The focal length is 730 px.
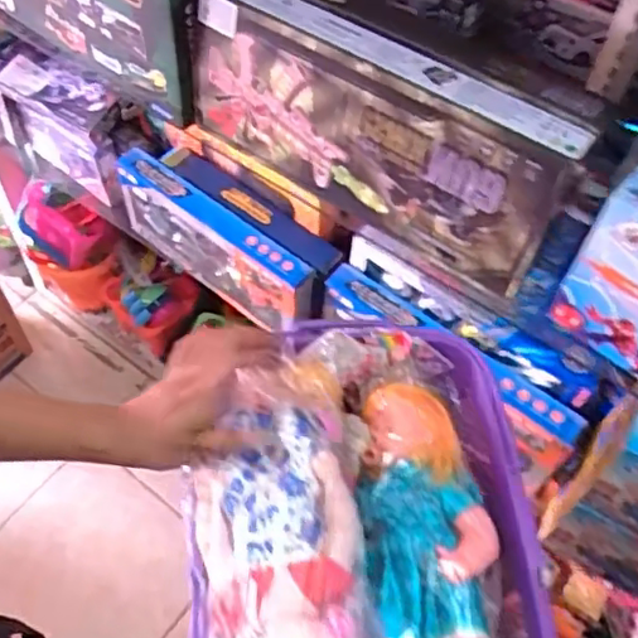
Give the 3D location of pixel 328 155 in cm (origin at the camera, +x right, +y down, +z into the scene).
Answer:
(1.0, -18.1, 79.6)

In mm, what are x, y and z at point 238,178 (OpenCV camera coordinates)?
(-120, -210, 1072)

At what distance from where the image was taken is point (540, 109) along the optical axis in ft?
2.180

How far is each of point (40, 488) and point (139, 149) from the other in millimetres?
822

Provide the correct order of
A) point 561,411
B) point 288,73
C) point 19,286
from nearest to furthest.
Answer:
point 288,73
point 561,411
point 19,286

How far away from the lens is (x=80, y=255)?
145.8 cm

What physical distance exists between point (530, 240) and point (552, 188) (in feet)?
0.205

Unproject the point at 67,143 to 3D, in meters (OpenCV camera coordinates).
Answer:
(-0.418, -0.292, 1.169)

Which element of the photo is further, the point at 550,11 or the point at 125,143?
the point at 125,143

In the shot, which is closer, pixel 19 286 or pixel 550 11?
pixel 550 11

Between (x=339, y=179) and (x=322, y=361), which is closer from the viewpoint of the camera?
(x=322, y=361)

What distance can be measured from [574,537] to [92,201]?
2.957 ft

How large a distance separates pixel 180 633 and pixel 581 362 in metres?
0.938

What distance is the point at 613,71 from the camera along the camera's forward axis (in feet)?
2.710

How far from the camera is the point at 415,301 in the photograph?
0.965 m

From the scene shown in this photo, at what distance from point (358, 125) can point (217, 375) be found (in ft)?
0.962

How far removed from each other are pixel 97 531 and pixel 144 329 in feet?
1.361

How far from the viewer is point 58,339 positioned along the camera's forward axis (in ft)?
5.649

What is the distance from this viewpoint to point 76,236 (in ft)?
4.559

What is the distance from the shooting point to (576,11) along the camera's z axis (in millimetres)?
886

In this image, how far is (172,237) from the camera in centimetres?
112.7

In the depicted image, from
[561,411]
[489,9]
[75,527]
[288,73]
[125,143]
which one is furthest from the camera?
[75,527]

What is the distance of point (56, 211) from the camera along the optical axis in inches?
53.97
